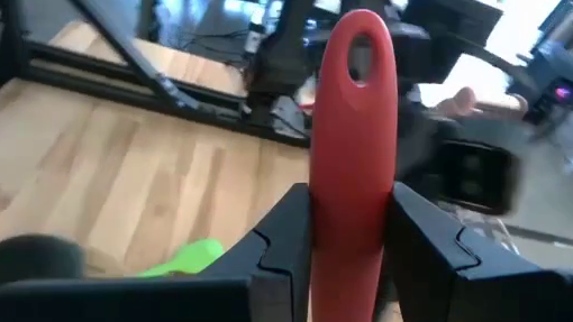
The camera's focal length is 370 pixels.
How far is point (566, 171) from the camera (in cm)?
290.1
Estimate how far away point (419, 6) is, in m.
0.237
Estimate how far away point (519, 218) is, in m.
2.230
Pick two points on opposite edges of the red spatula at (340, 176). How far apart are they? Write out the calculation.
True size ≈ 2.2 cm
Edge pixels: (311, 175), (393, 179)
Apparent size = √((393 - 311)² + (179 - 175)²) = 82 px
